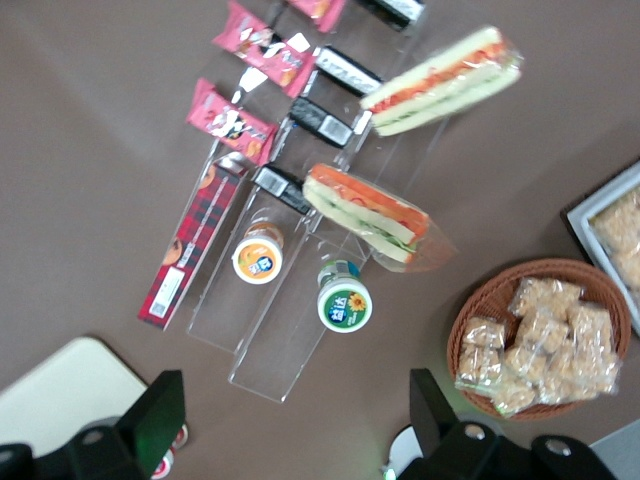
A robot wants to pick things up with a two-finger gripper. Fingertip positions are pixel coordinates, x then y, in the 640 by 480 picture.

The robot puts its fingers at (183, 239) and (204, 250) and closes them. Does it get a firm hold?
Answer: No

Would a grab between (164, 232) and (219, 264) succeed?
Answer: Yes

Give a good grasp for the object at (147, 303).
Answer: [[172, 234], [215, 256]]

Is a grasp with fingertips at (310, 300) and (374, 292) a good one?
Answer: Yes

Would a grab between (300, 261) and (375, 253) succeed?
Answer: No

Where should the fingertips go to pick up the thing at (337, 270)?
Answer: [[309, 302], [376, 290]]

